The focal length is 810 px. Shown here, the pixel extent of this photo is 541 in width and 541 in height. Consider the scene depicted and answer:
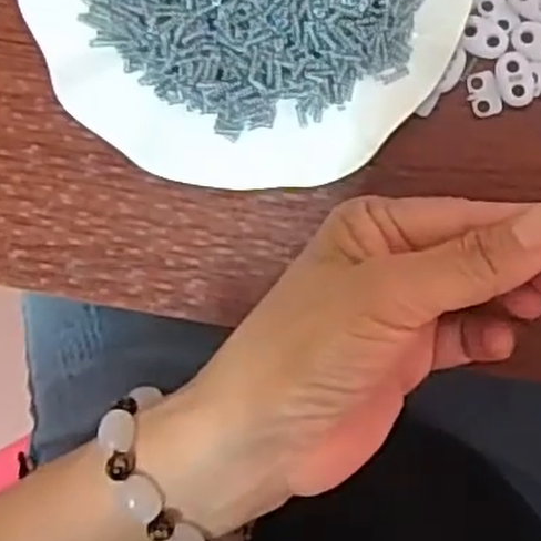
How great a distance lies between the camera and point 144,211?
37.5 cm

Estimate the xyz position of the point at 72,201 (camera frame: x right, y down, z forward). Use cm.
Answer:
(-8.7, -3.3, 38.4)

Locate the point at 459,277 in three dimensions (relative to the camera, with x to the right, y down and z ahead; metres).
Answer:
(0.056, 0.002, 0.241)

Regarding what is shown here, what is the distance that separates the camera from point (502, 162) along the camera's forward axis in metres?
0.33

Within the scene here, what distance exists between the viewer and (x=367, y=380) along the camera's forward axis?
245mm

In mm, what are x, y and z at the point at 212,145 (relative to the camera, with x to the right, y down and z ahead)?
(-24, -52, 340)

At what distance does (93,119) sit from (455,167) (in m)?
0.15

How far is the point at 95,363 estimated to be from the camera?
516 mm

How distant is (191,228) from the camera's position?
36.9 cm

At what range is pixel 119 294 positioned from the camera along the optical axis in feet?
1.24

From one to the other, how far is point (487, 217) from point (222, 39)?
0.14 metres

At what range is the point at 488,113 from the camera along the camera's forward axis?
12.73 inches

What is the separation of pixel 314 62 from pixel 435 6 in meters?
0.05

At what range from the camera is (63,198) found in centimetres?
38.4

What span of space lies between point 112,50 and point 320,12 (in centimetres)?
9.1

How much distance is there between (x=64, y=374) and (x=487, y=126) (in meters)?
0.31

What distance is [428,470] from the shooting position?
15.94 inches

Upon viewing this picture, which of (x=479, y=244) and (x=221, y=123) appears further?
(x=221, y=123)

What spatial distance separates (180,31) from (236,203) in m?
0.08

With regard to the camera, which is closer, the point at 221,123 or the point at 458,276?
the point at 458,276
